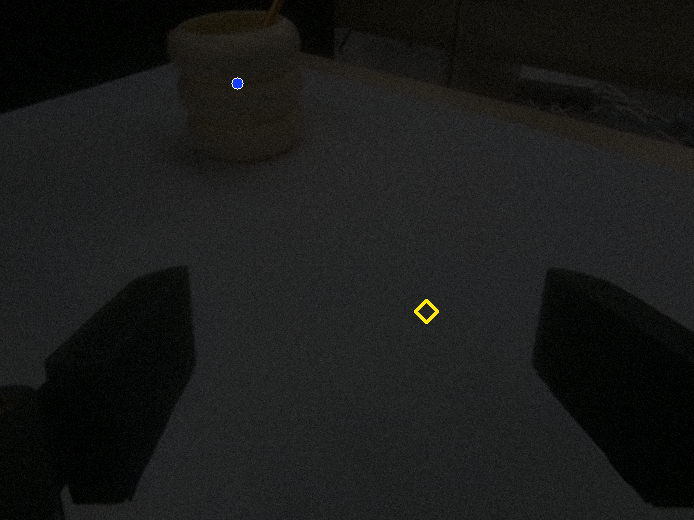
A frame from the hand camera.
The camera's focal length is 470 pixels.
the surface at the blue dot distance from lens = 34.1 cm
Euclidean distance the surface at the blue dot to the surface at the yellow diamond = 21.7 cm
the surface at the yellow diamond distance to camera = 25.7 cm
